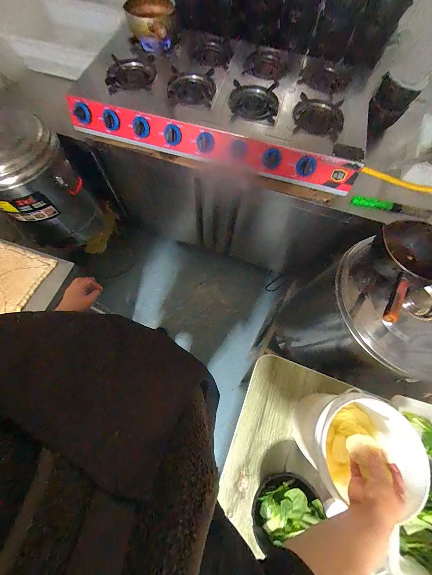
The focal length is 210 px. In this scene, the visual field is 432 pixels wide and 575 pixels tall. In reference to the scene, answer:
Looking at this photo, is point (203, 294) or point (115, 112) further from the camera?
point (203, 294)

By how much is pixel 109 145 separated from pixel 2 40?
0.514 meters

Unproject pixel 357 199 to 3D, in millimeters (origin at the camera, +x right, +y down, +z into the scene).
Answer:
(516, -321, 773)

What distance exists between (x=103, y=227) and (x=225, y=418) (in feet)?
4.087

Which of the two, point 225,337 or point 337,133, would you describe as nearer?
point 337,133

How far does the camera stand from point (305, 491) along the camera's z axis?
524 millimetres

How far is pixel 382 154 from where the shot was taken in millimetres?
957

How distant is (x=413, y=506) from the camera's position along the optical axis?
39.6 cm

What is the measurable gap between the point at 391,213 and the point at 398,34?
25.03 inches

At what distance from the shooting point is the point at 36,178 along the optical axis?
2.425ft

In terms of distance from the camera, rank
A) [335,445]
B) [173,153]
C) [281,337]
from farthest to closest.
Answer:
[281,337]
[173,153]
[335,445]

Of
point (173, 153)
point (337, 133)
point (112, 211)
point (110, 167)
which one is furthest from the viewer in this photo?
point (112, 211)

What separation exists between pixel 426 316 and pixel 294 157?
0.590 meters

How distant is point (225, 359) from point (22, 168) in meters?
1.305

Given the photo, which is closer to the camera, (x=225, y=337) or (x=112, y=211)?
(x=112, y=211)

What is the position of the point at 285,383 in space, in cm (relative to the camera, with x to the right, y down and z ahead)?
(21.1, 29.0, 64.1)

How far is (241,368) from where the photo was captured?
133.8cm

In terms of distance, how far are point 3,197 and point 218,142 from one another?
0.776 metres

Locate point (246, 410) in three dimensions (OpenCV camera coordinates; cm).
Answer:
(8.9, 36.0, 61.8)

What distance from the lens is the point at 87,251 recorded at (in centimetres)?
115.8

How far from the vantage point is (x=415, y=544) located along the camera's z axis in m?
0.492

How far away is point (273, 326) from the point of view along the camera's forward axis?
121.5 centimetres

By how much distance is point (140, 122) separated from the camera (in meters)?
0.713
